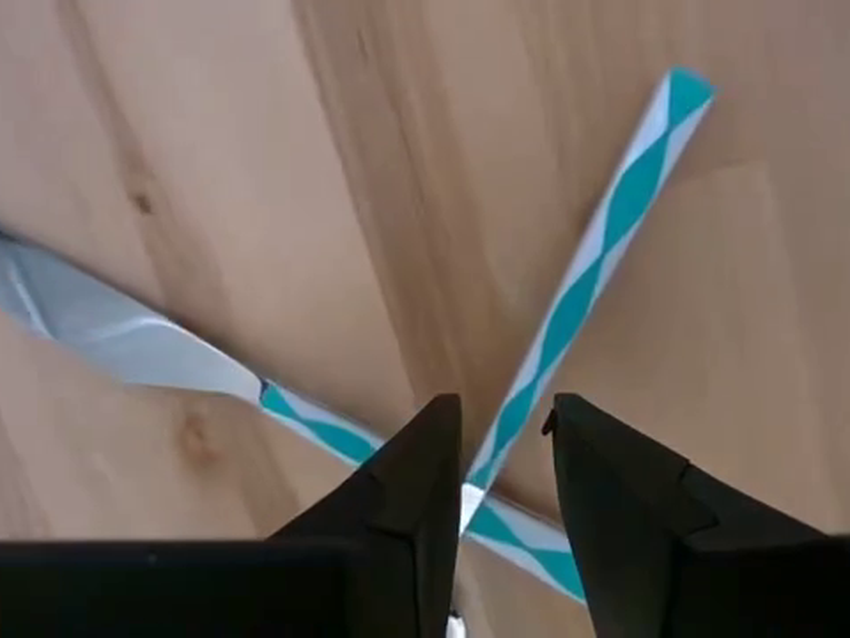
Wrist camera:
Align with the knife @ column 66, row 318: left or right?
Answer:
left
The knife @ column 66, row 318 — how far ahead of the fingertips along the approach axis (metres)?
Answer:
0.025
